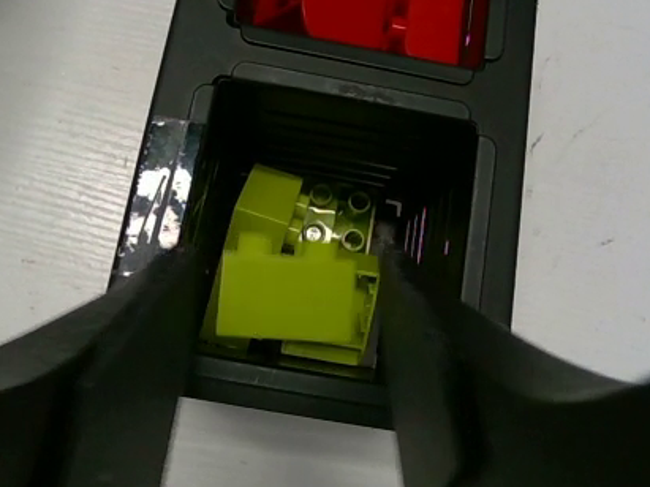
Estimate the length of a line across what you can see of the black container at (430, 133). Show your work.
Actual span ≈ 10.5 cm
Edge pixels: (169, 35), (531, 76)
Apparent span = √((531 − 169)² + (76 − 35)²) = 364 px
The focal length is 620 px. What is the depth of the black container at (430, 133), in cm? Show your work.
Distance = focal length × actual span / apparent span = 620 × 10.5 / 364 = 17.9 cm
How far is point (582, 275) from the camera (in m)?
0.305
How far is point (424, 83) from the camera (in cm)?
17.8
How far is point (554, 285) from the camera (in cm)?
30.2
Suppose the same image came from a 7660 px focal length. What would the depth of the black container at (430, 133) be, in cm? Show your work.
Distance = focal length × actual span / apparent span = 7660 × 10.5 / 364 = 221.0 cm
